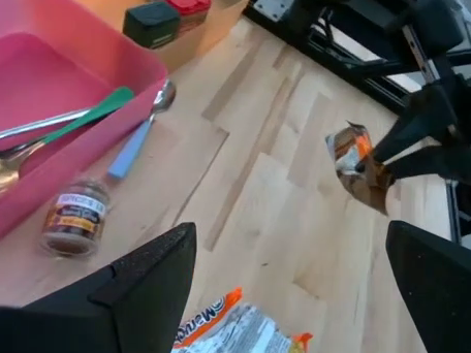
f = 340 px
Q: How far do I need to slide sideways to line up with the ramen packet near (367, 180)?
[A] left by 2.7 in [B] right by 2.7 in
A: [B]
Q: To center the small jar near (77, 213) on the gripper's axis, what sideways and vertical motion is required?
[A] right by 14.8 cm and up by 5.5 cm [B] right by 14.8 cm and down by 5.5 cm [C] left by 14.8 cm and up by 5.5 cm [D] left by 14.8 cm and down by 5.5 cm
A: [D]
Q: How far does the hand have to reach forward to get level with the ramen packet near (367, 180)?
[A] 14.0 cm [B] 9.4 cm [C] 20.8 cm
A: [A]
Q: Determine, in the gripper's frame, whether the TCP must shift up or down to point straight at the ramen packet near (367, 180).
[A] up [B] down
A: [B]
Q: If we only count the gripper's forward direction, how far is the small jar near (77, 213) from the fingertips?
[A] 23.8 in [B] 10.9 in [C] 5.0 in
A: [C]
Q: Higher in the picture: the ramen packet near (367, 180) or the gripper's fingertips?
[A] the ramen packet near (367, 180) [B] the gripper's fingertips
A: [A]
